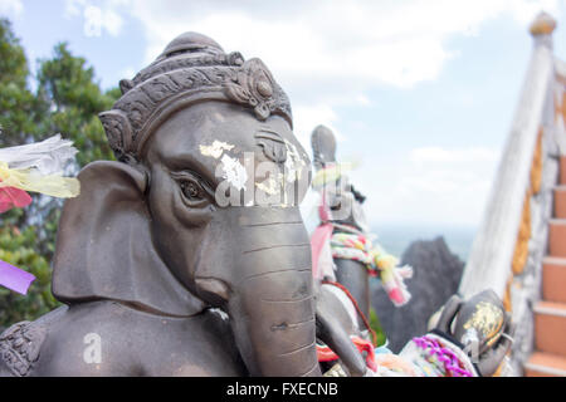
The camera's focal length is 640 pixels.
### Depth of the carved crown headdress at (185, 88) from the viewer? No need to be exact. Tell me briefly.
The carved crown headdress at (185, 88) sits about 1028 mm away.

